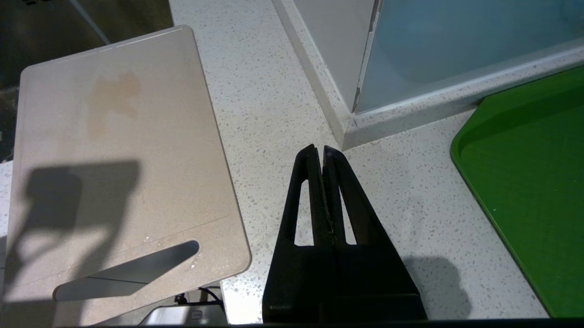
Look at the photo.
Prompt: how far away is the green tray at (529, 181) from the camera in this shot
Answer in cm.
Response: Depth: 31.7 cm.

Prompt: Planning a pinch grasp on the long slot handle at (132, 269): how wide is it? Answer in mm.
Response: Around 32 mm across.

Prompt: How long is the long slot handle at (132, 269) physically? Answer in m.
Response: It's about 0.131 m long.

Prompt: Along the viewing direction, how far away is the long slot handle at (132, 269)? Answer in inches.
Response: About 11.7 in from the camera.

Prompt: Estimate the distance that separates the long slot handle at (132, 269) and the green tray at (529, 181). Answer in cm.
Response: I'd say 43.0 cm.

